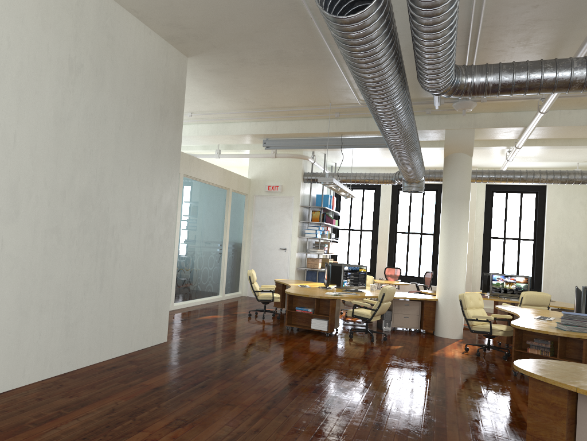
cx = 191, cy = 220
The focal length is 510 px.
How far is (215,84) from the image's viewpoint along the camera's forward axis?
9290 millimetres

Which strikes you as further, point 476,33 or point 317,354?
point 317,354

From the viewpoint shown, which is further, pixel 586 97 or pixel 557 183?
pixel 557 183

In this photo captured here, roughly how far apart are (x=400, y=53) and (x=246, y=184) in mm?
9893

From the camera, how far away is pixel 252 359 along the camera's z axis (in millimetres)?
7048

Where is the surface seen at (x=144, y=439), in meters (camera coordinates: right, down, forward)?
(-0.38, 1.74, 4.04)

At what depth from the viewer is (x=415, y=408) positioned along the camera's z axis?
5.36 meters

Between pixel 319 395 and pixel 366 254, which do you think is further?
pixel 366 254

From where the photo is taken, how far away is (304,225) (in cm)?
1526

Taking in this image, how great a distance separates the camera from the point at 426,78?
5.13 m

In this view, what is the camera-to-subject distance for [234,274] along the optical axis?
48.3 feet

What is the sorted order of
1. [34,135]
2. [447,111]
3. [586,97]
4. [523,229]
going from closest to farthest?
[34,135]
[586,97]
[447,111]
[523,229]

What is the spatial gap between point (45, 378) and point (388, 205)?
14311mm

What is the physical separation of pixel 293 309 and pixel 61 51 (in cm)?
659

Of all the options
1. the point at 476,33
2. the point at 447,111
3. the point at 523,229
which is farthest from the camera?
the point at 523,229

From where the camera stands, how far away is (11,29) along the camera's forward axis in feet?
15.7

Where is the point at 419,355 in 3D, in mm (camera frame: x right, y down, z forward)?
(3655, 2170, 8172)

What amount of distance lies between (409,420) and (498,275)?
28.9 ft

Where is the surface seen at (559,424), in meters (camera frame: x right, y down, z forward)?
(2.87, 1.59, 3.97)

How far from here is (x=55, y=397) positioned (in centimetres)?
488

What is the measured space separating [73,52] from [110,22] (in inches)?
34.4

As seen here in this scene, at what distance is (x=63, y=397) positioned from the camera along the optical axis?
4898mm

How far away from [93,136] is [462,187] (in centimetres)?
783
